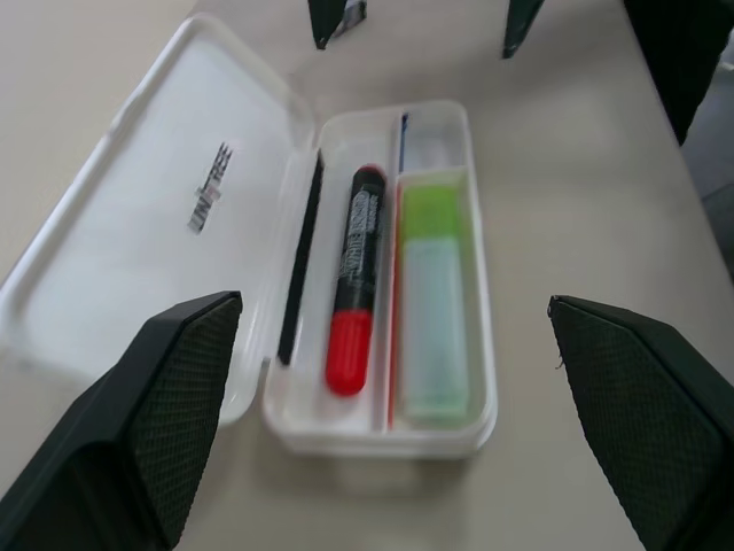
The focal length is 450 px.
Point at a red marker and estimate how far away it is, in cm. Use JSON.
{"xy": [348, 356], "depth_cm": 18.6}
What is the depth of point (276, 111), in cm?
23.4
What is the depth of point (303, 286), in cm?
21.9
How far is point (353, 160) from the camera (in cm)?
26.7
